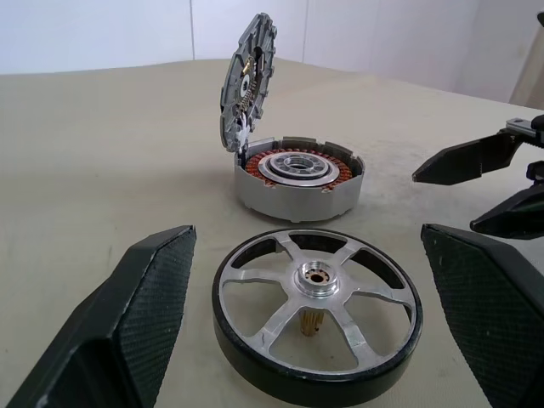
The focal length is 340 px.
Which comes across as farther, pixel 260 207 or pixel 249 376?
pixel 260 207

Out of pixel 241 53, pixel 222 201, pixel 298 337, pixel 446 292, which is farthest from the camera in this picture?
pixel 222 201

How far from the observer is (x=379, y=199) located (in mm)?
264

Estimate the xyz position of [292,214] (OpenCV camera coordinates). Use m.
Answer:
(0.012, 0.005, 0.216)

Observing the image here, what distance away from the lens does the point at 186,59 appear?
2.562 ft

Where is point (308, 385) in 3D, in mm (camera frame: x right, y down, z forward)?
(11, 56, 104)

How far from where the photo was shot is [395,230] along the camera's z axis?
230mm

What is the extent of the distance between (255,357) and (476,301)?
69mm

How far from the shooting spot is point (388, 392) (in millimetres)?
129

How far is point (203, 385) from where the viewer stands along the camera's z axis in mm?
127

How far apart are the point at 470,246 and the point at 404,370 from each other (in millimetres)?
62

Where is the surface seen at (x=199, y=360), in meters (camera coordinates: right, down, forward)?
(-0.031, 0.064, 0.136)

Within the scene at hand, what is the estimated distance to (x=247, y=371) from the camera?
0.114 m

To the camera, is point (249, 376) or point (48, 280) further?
point (48, 280)

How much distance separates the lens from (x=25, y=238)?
19.8cm

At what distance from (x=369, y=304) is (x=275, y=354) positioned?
0.056 meters

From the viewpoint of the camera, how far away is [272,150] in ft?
0.874

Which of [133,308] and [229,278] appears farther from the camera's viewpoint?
[229,278]

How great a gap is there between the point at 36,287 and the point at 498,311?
0.193m

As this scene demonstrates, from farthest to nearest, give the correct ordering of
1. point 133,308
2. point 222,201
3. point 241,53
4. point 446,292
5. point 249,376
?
point 222,201, point 241,53, point 249,376, point 446,292, point 133,308

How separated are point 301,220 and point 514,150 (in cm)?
15.7

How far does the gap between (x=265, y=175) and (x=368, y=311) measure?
0.110 m

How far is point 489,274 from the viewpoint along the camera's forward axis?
0.072 metres
